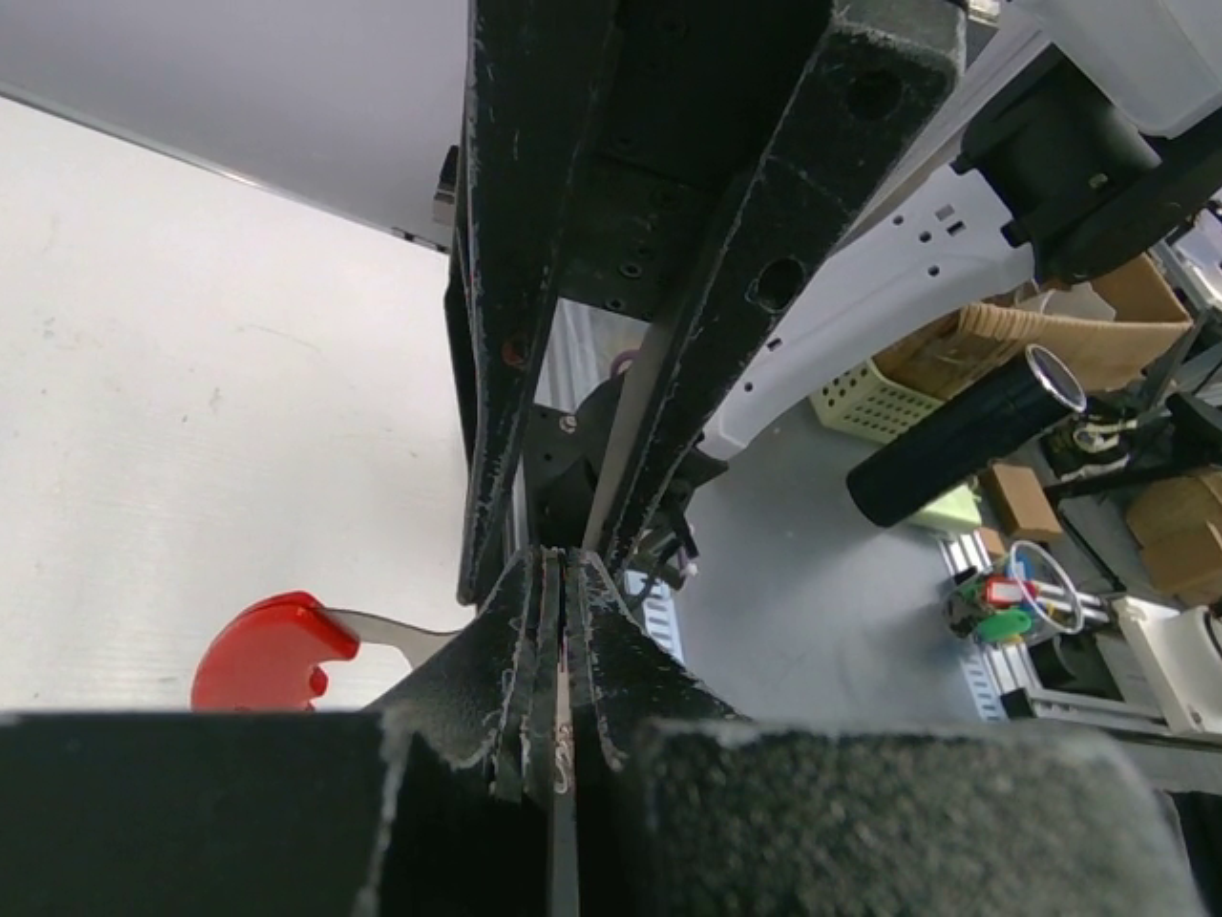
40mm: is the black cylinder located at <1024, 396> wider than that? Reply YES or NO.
YES
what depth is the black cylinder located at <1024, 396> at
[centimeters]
The black cylinder located at <1024, 396> sits about 69.3cm away.
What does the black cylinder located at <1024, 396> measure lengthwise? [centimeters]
It measures roughly 21.8cm.
